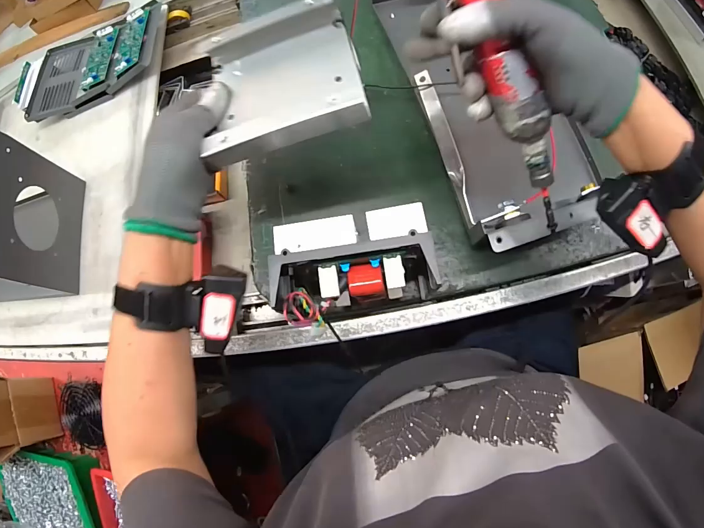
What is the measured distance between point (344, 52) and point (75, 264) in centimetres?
47.1

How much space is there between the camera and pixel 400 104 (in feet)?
1.423

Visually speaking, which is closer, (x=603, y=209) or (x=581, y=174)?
(x=603, y=209)

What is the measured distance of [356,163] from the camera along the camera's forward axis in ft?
1.418

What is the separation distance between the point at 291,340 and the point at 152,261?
0.194 m

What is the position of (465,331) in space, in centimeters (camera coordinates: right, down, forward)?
(17.0, 10.3, 55.2)

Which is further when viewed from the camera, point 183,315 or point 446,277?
point 446,277

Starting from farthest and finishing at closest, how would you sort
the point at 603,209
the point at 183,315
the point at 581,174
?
1. the point at 581,174
2. the point at 183,315
3. the point at 603,209

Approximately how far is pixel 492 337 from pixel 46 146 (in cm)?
84.6

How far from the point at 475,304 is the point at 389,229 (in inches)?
6.22

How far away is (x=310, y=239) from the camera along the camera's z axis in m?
0.304

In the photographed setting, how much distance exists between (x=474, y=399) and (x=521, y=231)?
0.155 meters

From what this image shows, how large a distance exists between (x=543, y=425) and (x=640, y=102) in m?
0.223

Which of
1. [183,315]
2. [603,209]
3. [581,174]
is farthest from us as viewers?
[581,174]

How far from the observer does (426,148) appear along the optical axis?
428 millimetres

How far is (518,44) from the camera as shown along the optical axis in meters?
0.192

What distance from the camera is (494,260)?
0.397 m

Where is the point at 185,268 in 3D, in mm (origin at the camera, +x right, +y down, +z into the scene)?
(-130, 5, 280)

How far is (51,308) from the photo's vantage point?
1.487ft

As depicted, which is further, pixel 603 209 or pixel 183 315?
pixel 183 315

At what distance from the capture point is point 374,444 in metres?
0.260

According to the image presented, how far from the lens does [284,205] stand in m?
0.431

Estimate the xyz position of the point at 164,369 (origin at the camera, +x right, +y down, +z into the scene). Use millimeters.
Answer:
(-138, 82, 254)
